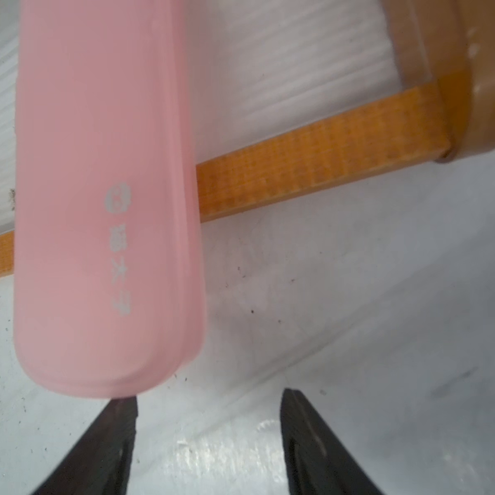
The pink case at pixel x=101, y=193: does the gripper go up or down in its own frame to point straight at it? up
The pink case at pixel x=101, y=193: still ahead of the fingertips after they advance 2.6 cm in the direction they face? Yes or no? Yes
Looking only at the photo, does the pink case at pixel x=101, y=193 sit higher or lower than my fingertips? Higher
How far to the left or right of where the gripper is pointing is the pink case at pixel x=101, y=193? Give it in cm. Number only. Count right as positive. -4.1
